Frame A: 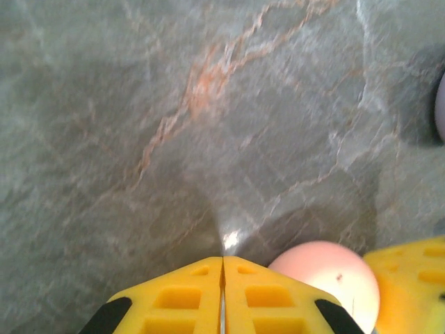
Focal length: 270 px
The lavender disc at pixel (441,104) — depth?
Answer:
That's 11.0 cm.
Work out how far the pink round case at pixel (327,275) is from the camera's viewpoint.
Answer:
Somewhere near 8.7 cm.
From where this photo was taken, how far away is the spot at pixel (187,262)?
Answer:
Maybe 8.8 cm.
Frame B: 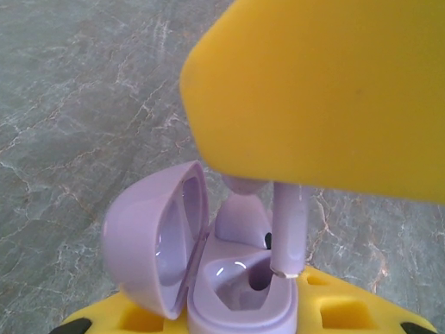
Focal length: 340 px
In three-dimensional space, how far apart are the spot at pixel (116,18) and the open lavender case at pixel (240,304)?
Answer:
Around 46.2 cm, point to point.
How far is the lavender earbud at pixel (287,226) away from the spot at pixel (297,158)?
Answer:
2.8 cm or so.
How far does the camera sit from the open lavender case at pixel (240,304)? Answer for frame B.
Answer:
Roughly 6.7 cm.
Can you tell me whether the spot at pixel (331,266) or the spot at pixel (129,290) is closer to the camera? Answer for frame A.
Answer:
Pretty sure it's the spot at pixel (129,290).
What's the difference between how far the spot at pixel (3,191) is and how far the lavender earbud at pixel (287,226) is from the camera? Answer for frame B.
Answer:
Just about 18.9 cm.
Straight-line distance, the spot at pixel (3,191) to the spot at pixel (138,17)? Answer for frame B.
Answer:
It's about 31.4 cm.
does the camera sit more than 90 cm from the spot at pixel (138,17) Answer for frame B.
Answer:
No.
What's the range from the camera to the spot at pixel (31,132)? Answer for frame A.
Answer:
Estimated at 6.4 cm.
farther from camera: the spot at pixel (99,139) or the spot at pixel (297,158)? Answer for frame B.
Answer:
The spot at pixel (99,139) lies farther out.
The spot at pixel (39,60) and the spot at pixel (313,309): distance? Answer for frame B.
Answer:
Approximately 37.5 cm.
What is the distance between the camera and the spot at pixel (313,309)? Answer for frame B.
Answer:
Somewhere near 7.0 cm.
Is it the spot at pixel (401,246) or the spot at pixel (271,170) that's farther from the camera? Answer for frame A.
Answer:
It's the spot at pixel (401,246).
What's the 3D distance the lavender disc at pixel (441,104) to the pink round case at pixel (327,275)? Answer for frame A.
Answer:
Roughly 8.5 cm in a straight line.
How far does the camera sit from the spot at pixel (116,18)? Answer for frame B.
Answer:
It's about 44.6 cm away.
